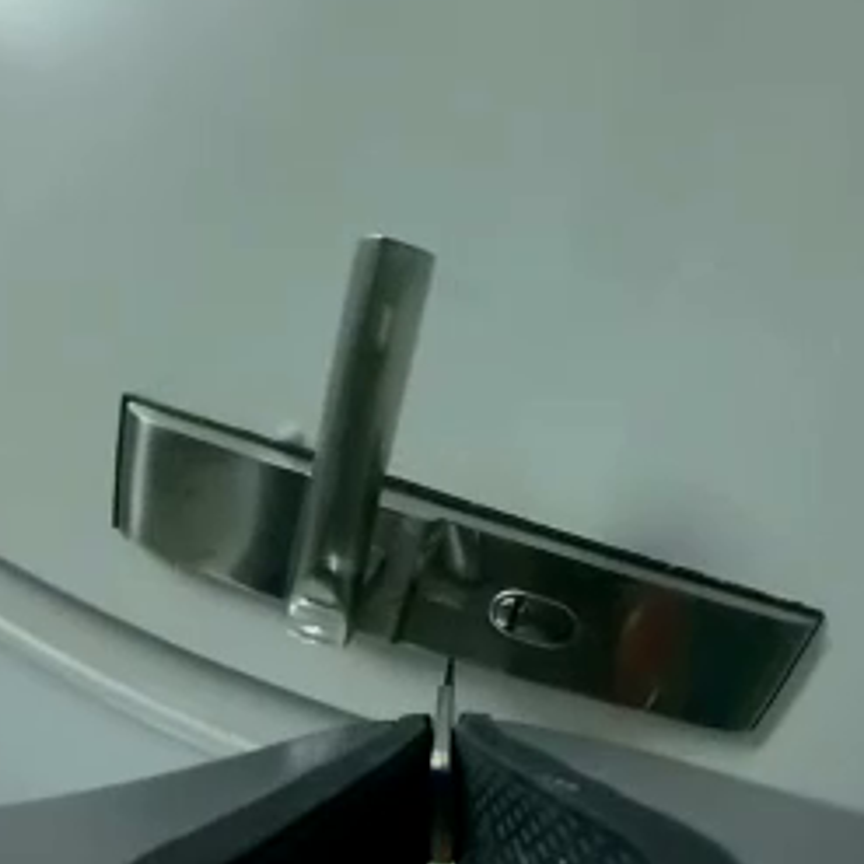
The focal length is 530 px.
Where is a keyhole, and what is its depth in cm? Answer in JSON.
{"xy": [529, 613], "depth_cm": 21.6}
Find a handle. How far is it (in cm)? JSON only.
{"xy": [362, 411], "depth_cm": 14.3}
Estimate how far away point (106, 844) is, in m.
0.051
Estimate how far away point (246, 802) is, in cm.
6.8
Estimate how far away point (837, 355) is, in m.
0.181
